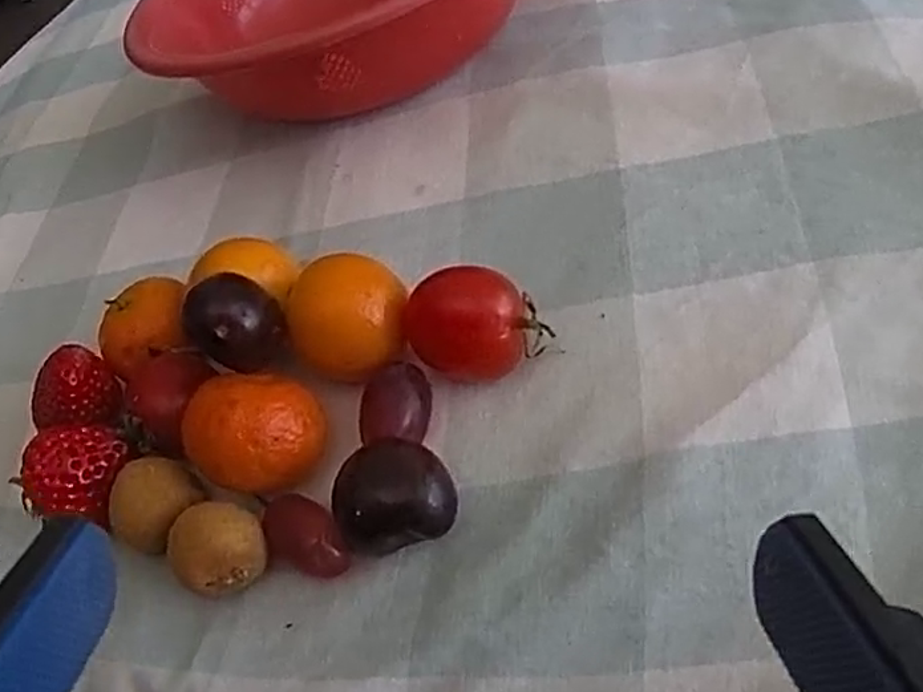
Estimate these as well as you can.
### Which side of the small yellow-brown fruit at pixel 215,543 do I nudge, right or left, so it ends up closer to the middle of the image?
left

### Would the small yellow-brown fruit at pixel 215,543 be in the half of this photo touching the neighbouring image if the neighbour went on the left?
yes

